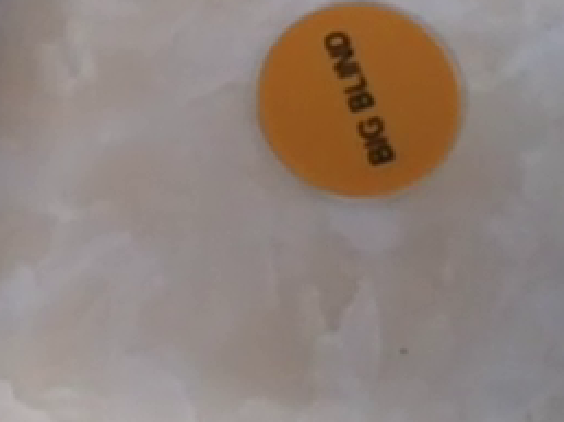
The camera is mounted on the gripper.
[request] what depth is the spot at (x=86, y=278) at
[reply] I'd say 25.7 centimeters.
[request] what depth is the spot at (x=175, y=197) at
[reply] I'd say 26.3 centimeters.
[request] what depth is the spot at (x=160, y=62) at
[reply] I'd say 27.1 centimeters.
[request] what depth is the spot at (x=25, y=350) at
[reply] I'd say 25.1 centimeters.
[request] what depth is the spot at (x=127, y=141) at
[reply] I'd say 26.6 centimeters.
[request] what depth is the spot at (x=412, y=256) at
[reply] I'd say 26.5 centimeters.
